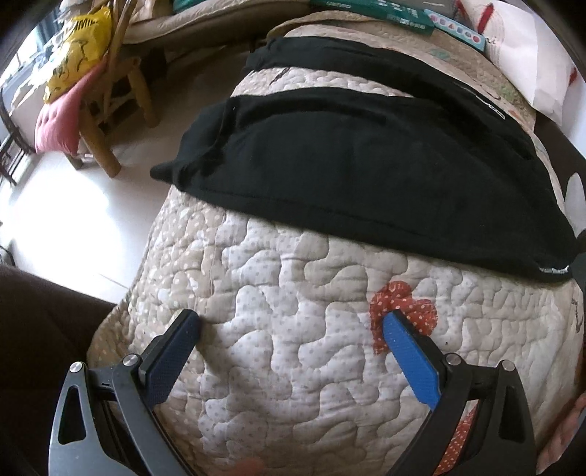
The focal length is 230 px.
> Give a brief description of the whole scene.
A black garment is laid out across a cream quilted cover with red floral patches, and the black jaws of a gripper reach in from the bottom. On the left, a piece of wooden-legged furniture with pink fabric and a yellow packet stands on a pale, shiny floor. A white bag and some green or teal items sit at the far edge.
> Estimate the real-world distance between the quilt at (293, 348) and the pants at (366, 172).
114 millimeters
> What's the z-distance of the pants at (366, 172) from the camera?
136 millimeters
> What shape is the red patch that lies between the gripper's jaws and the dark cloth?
It is shaped like a flower with rounded petals.
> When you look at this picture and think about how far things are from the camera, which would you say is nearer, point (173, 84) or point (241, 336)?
point (241, 336)
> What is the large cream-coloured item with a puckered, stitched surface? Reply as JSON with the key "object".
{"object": "quilt"}
